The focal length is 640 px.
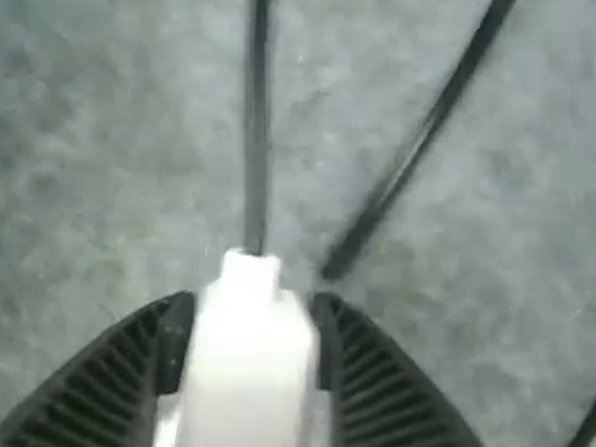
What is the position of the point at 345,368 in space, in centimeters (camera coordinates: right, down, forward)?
(0.8, 2.4, 10.7)

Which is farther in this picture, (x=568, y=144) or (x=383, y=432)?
(x=568, y=144)

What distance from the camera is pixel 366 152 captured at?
0.18 m

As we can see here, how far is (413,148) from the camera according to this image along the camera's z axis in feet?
0.58

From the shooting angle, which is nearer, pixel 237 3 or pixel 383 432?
pixel 383 432

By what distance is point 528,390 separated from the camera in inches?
7.45

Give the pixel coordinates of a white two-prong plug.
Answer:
(250, 324)

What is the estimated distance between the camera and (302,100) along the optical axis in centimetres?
17.4

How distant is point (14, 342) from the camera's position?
0.565ft

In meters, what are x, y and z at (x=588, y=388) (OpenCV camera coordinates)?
(0.084, 0.047, 0.191)

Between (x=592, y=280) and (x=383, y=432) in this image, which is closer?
(x=383, y=432)

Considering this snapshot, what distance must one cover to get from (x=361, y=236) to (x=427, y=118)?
0.04m

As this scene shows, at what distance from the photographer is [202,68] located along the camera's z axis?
170mm

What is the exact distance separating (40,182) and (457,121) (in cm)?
11.5

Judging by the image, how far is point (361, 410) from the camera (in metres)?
0.10

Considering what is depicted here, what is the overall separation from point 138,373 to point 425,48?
120mm

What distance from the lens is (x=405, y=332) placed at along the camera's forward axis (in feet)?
0.60

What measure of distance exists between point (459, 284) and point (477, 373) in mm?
27
